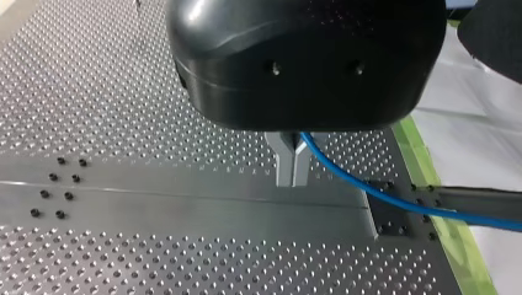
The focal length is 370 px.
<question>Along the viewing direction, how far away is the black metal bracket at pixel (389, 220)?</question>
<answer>536 mm</answer>
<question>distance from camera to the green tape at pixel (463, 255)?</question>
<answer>516 mm</answer>
